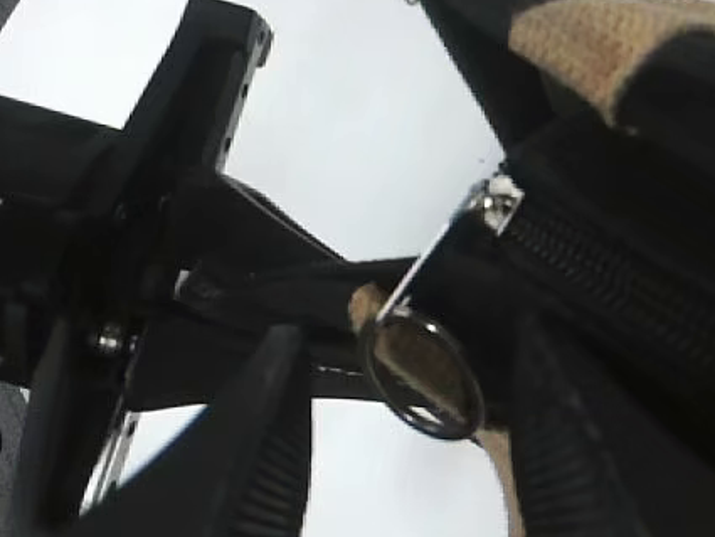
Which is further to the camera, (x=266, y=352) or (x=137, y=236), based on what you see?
(x=137, y=236)

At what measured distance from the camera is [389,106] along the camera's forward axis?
389mm

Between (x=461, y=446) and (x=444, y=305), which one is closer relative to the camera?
(x=444, y=305)

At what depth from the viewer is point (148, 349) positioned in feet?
0.629

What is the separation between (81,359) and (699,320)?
0.140 meters

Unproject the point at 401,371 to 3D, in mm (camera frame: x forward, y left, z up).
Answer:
(130, -7, -16)

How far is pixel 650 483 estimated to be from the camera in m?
0.078

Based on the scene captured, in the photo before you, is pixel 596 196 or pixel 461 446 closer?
pixel 596 196

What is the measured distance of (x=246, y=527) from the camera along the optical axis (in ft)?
0.266

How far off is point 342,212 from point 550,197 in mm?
285

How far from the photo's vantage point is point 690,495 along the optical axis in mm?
76

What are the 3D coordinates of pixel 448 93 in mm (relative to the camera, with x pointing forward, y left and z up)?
(367, -41, 79)

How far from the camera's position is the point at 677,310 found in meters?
0.097

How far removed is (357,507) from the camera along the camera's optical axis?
0.345 metres

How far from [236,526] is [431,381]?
5.6 cm

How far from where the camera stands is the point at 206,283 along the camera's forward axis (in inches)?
7.33

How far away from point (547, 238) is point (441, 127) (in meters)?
0.263
